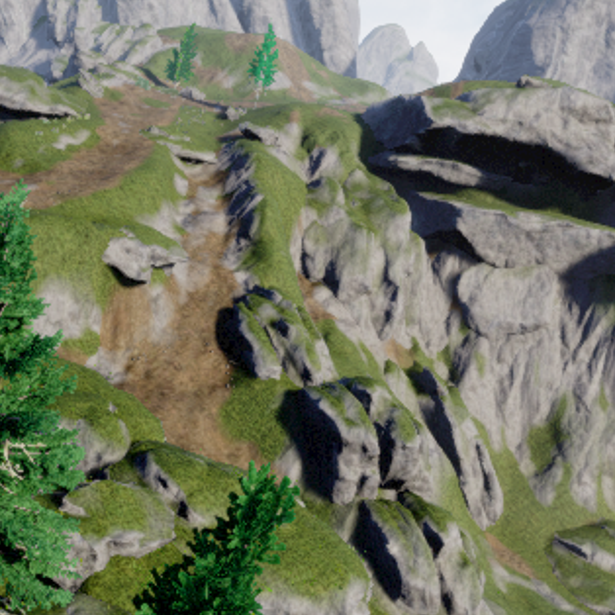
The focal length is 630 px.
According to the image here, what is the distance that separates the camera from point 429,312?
6721 cm

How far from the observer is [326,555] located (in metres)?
24.0

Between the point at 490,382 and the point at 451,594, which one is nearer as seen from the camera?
the point at 451,594

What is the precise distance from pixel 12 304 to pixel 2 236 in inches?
60.7

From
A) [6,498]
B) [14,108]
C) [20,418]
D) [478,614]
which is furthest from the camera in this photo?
[14,108]

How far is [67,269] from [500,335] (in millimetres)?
45118

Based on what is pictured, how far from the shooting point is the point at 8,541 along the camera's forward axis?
13.3 m

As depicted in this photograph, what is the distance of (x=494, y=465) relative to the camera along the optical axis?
207 feet

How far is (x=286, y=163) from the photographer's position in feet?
208

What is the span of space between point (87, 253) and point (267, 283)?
14.0 metres

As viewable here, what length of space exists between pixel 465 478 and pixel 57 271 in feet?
125

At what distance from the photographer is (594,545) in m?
59.0

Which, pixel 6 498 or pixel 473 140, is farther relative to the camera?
pixel 473 140

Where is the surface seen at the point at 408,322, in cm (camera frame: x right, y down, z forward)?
(948, 111, 6437)

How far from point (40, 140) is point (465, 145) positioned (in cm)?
4340

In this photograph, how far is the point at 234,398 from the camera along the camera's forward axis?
3844cm

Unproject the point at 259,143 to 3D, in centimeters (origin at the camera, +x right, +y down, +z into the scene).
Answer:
(-509, -1696, 6306)

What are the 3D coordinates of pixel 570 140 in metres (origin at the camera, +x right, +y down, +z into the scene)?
(25.82, -17.12, 66.04)

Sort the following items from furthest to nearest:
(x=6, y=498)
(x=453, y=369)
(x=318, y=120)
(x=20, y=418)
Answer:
(x=318, y=120)
(x=453, y=369)
(x=6, y=498)
(x=20, y=418)

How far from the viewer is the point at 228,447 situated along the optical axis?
120 ft

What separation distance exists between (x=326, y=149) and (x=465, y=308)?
73.2 feet

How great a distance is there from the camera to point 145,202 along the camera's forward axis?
4752cm

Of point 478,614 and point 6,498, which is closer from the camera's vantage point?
point 6,498
